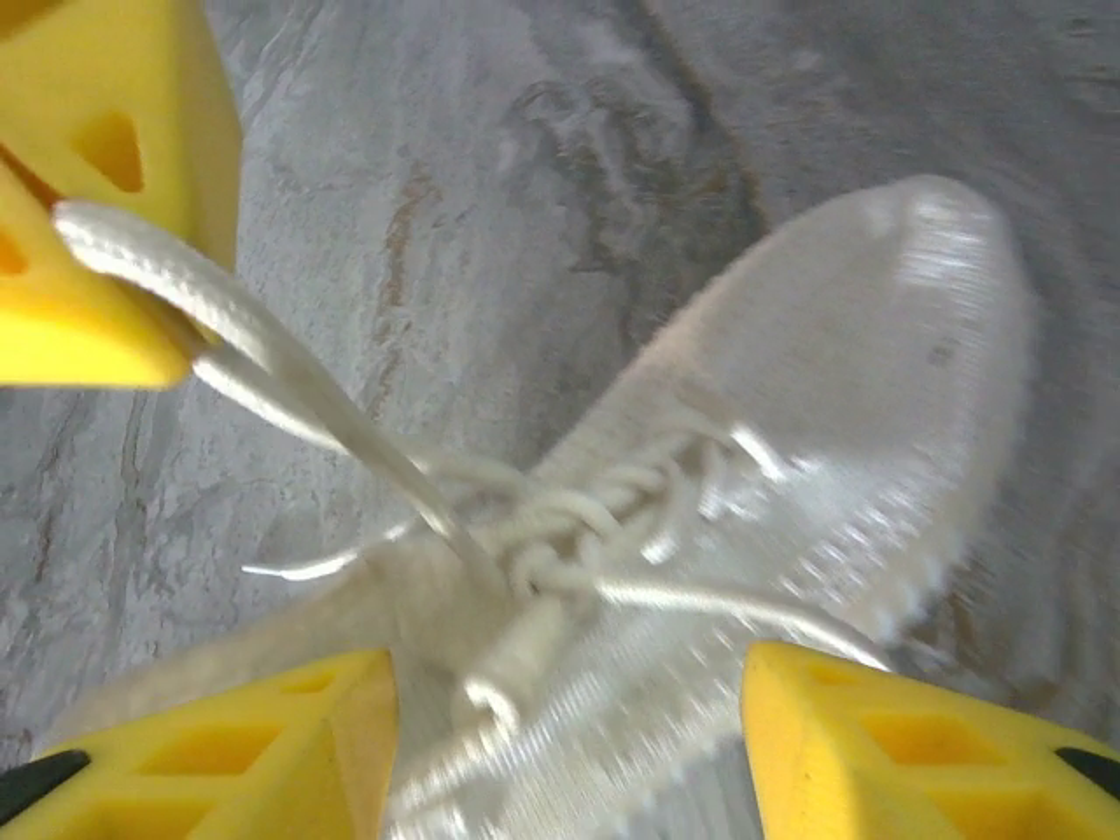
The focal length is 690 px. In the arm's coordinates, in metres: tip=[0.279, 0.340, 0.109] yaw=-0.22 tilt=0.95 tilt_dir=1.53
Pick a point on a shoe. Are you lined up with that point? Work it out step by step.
Shoe: pixel (802, 445)
Spot straight below the gripper: (637, 713)
Gap right in the image: about 0.042 m
Gap up in the image: about 0.055 m
Image right, in the arm's axes = (cos(yaw), sin(yaw)) = (cos(-0.22), sin(-0.22)) = (0.976, -0.218)
Image up, in the arm's axes = (-sin(yaw), cos(yaw)) = (0.218, 0.976)
Move = gap right * image right + gap up * image up = 0.042 * (0.976, -0.218) + 0.055 * (0.218, 0.976) = (0.053, 0.045) m
Goal = tip + move = (0.279, 0.340) + (0.053, 0.045) = (0.332, 0.385) m
Length of the move = sqrt(0.053^2 + 0.045^2) = 0.070 m
Lined up (within 0.02 m)? 0.070 >= 0.02, so no
